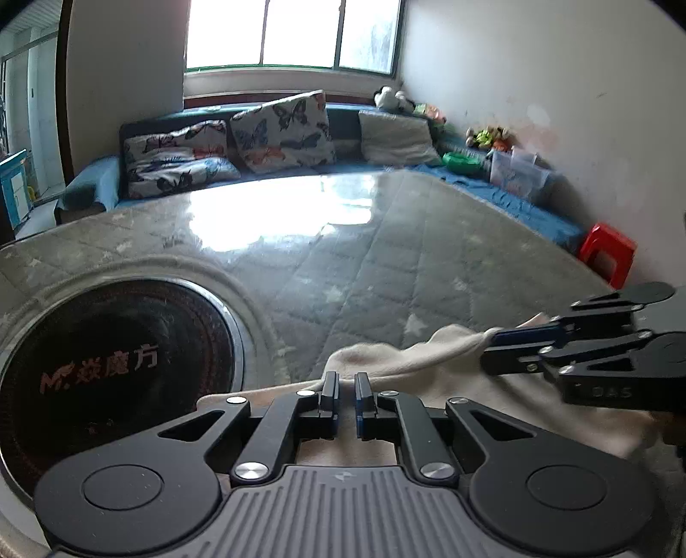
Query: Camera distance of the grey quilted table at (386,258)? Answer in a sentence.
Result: I'd estimate 33.4cm.
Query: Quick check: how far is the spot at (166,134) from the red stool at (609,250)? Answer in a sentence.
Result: My estimate is 242.9cm.
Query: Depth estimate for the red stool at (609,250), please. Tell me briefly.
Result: Roughly 117.9cm from the viewpoint.
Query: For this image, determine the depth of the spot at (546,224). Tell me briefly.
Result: Roughly 140.9cm.
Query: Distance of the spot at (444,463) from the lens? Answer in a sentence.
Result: I'd say 6.6cm.
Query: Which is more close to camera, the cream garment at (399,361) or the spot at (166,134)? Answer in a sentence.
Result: The cream garment at (399,361) is closer.
